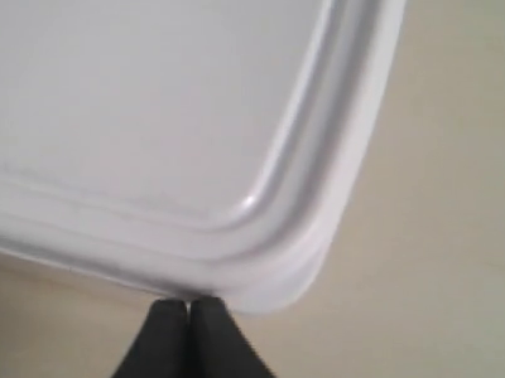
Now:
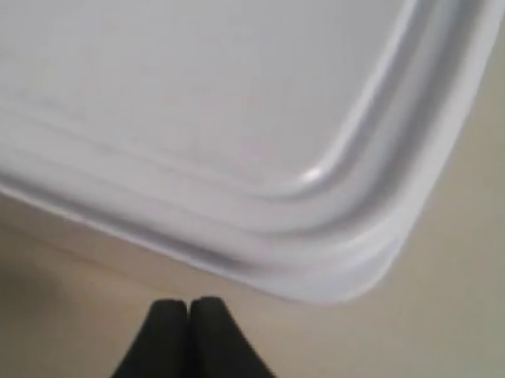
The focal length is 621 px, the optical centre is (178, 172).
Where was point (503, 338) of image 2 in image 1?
[483, 111]
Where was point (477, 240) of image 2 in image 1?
[458, 46]
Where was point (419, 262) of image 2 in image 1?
[413, 69]
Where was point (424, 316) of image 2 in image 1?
[420, 105]
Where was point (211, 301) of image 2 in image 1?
on the gripper
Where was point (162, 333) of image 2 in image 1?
on the gripper
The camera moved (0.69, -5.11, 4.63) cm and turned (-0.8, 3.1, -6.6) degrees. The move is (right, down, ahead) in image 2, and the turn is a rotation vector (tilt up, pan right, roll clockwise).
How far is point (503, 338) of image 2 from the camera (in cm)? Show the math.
Same point in image 1: (483, 111)
Lens distortion: small
Corrected for the turn = (483, 111) rotated by (0.8, -3.1, 6.6) degrees = (448, 137)
Shift in y = 137 - 338 = -201 px
Pixels from centre = 137 - 172 = -35 px
Depth = (focal length * move down - pixels from centre * move ahead) / shift = (621 * (-5.11) - (-35) * 4.63) / (-201) = (-3173.31 - (-162.05)) / (-201) = -3011.26 / (-201) = 15.0 cm
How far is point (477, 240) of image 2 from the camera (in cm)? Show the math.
Same point in image 1: (458, 46)
Lens distortion: small
Corrected for the turn = (458, 46) rotated by (0.8, -3.1, 6.6) degrees = (432, 70)
Shift in y = 70 - 240 = -170 px
Pixels from centre = 70 - 172 = -102 px
Depth = (focal length * move down - pixels from centre * move ahead) / shift = (621 * (-5.11) - (-102) * 4.63) / (-170) = (-3173.31 - (-472.26)) / (-170) = -2701.05 / (-170) = 15.9 cm
